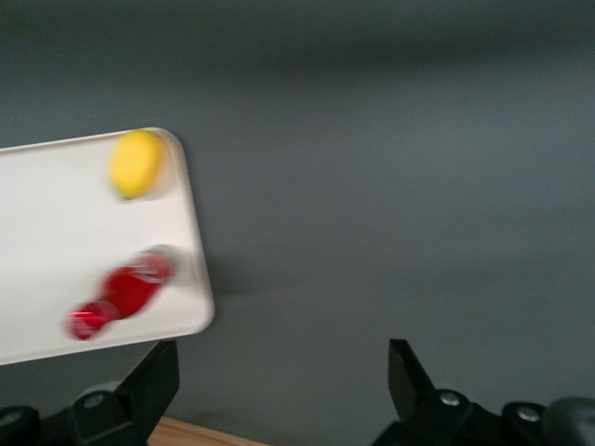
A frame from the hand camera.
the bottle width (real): 5 centimetres
